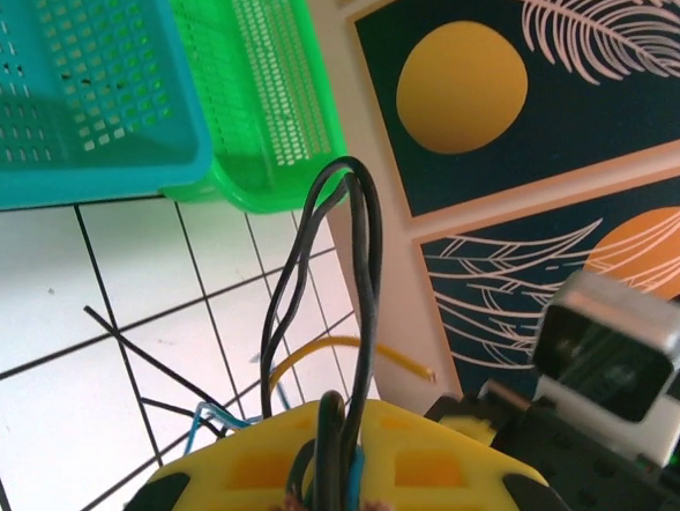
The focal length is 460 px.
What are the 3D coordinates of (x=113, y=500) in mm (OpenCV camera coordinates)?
(-154, 166, 307)

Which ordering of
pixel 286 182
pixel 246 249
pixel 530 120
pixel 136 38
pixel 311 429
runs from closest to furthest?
pixel 311 429, pixel 136 38, pixel 246 249, pixel 286 182, pixel 530 120

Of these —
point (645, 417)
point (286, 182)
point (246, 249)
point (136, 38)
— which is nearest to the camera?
point (645, 417)

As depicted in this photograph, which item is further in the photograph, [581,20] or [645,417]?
[581,20]

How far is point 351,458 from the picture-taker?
0.07 metres

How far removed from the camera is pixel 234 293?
46.7 cm

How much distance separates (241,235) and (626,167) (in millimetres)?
484

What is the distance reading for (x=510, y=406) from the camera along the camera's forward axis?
0.639 feet

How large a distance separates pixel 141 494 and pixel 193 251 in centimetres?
38.7

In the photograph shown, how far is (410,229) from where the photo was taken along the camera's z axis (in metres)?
0.70

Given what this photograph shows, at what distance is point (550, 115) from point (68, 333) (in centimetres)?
59.6

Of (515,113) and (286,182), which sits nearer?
(286,182)

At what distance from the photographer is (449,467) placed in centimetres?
6.9

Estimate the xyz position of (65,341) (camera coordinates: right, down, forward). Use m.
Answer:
(-0.185, 0.058, 0.305)

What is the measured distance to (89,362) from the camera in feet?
1.03

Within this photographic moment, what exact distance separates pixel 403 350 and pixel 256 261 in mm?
334

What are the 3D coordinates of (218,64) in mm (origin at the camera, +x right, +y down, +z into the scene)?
(-141, -222, 527)

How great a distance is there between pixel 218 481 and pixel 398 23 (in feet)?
2.32

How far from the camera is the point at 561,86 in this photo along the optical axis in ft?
1.93

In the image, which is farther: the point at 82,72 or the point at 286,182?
the point at 286,182

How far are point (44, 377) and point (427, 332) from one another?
0.54 metres

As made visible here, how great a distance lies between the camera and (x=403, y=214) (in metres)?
0.70

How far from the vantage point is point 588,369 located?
0.546 feet
